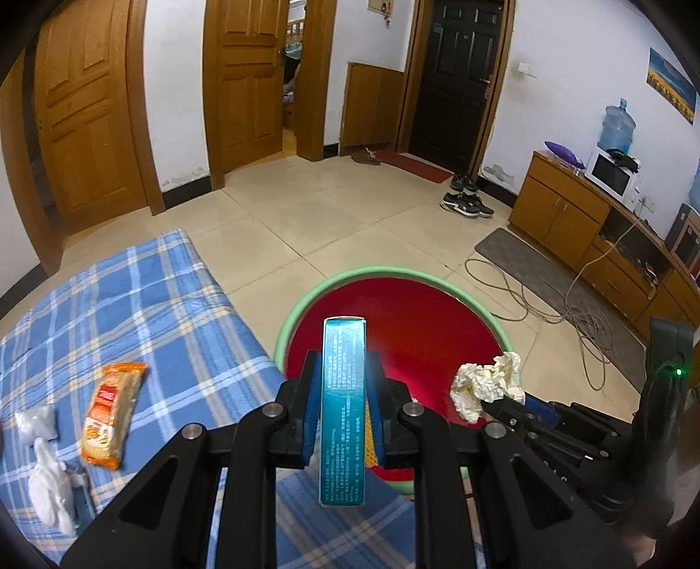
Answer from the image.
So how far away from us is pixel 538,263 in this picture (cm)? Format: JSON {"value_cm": 133.4}
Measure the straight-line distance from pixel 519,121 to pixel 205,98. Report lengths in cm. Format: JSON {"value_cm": 223.1}
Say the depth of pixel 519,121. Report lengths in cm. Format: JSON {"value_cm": 148.3}
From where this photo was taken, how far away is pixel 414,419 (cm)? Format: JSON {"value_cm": 7.2}
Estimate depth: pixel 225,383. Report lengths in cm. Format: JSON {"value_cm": 18.9}
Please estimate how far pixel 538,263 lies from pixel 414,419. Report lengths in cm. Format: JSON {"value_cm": 172.0}
